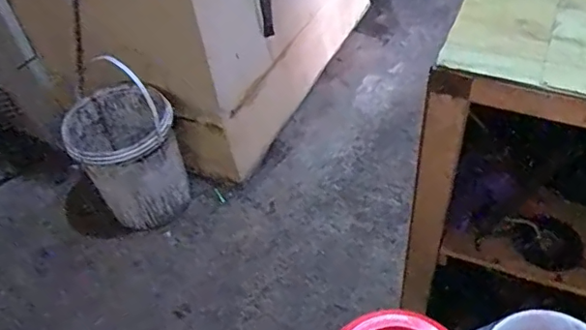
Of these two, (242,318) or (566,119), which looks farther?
(242,318)

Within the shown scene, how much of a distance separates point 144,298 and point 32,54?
83.7 centimetres

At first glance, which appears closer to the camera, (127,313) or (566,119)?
(566,119)

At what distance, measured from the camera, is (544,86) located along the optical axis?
22.48 inches

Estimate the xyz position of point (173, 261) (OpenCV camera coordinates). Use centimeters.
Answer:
(-38.3, 31.1, 181.2)

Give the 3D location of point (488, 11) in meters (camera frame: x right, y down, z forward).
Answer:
(0.233, -0.183, 0.653)

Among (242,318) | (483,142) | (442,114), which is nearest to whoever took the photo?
(442,114)

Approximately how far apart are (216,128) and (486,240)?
1159 millimetres

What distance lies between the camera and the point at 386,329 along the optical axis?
0.48 metres

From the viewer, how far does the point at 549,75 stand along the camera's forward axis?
0.58 meters

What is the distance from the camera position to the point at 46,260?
1.89 meters

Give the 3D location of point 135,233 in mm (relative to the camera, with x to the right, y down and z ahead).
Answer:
(-519, 228, 1873)

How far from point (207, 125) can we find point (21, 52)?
60.4 cm

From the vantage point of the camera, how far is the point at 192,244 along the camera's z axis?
1.82 m

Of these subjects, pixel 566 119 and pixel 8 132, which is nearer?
pixel 566 119

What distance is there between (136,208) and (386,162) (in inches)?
33.09

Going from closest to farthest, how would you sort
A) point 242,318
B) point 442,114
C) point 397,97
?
1. point 442,114
2. point 242,318
3. point 397,97

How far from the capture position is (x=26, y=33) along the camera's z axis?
1689mm

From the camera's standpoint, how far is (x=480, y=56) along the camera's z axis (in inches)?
23.86

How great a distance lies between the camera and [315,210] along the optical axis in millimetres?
1848

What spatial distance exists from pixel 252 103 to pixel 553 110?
1.35 meters

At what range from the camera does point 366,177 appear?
1.89 m

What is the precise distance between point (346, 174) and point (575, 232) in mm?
1132
